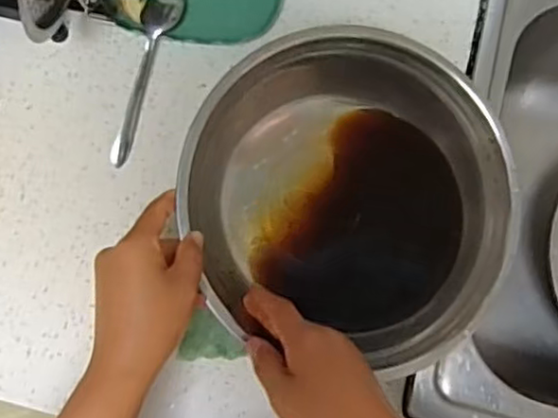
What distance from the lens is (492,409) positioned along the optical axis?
527 millimetres

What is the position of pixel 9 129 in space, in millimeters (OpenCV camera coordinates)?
(-235, -70, 569)

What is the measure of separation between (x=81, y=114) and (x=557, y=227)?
18.39 inches

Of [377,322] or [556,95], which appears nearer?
[377,322]

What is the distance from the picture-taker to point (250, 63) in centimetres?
46.5

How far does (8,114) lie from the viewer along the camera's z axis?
22.49 inches

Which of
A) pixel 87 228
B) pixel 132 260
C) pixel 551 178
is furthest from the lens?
pixel 551 178

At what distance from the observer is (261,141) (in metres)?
0.530

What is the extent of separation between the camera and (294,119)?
0.538 m

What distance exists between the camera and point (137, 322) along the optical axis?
38.6 centimetres

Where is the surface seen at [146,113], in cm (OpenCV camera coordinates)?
(-11.7, -8.4, 57.3)

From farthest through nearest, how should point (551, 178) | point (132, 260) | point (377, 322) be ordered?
point (551, 178)
point (377, 322)
point (132, 260)

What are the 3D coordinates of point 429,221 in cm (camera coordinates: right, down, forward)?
(12.1, 1.0, 53.2)

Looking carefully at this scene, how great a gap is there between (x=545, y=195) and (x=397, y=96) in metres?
0.304

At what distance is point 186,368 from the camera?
531 millimetres

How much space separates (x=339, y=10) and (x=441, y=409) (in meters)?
0.350

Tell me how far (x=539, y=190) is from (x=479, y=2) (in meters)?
0.250

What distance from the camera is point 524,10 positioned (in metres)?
0.597

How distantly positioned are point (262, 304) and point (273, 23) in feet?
0.868

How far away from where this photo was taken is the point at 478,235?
514 millimetres

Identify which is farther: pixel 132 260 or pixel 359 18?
pixel 359 18

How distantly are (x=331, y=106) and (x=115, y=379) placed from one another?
0.930ft

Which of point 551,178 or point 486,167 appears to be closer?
point 486,167
